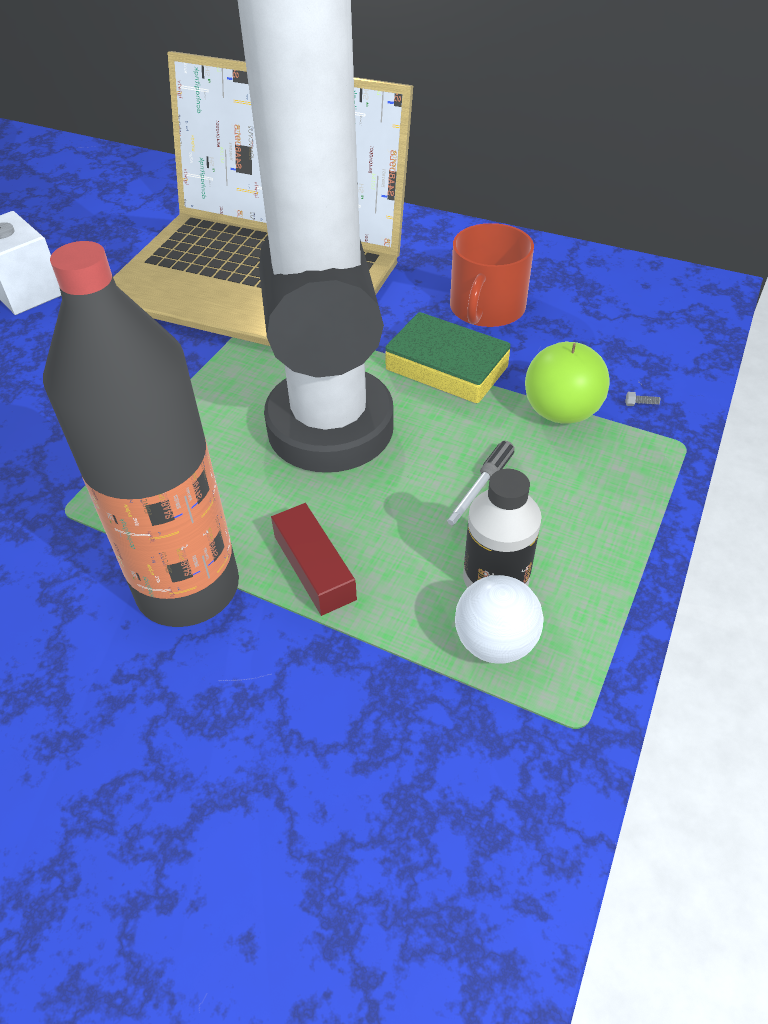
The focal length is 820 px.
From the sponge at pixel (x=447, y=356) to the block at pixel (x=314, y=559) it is 28.7 cm.
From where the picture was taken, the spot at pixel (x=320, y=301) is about 64.4 cm away.
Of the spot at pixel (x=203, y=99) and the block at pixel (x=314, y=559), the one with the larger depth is the spot at pixel (x=203, y=99).
